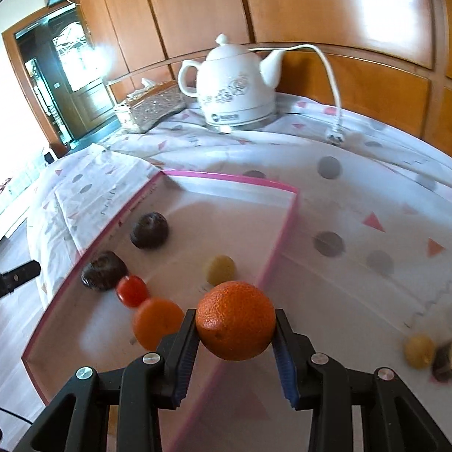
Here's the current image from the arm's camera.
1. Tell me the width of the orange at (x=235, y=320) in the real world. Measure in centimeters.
Around 3.7 centimeters across.
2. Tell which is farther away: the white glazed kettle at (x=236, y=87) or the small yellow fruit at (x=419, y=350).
That would be the white glazed kettle.
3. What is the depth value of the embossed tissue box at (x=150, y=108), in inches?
Approximately 18.3 inches.
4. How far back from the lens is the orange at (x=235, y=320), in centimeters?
The depth is 9.4 centimeters.
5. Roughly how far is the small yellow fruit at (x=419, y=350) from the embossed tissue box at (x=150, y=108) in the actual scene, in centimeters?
I get 65.9 centimeters.
